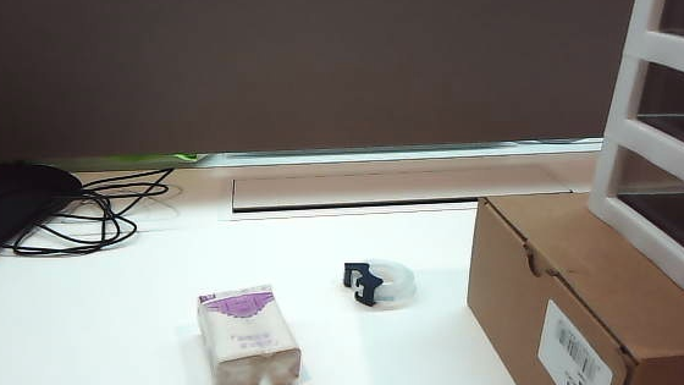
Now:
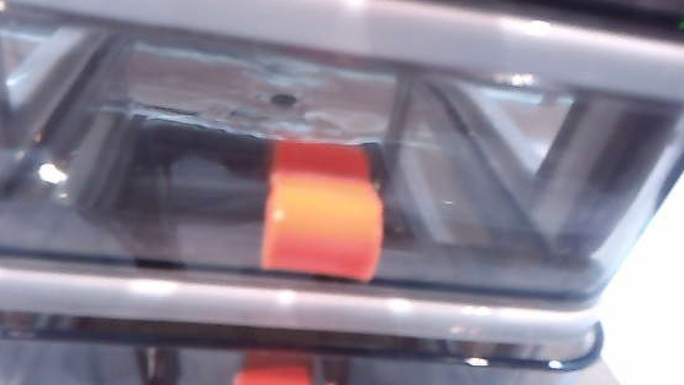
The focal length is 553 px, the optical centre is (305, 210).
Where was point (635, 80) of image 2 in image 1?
out of view
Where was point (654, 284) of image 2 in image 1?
out of view
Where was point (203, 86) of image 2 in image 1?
out of view
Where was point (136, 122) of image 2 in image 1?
out of view
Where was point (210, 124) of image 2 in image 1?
out of view
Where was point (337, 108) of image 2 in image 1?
out of view
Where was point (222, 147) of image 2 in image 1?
out of view
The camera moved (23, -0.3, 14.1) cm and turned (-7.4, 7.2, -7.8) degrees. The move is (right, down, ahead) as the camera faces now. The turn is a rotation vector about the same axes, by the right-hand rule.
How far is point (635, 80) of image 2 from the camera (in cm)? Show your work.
Same point in image 1: out of view, so can't triangulate
Depth ~ 8.8 cm
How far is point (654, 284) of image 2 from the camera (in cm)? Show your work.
Same point in image 1: out of view, so can't triangulate
Depth ~ 40.2 cm
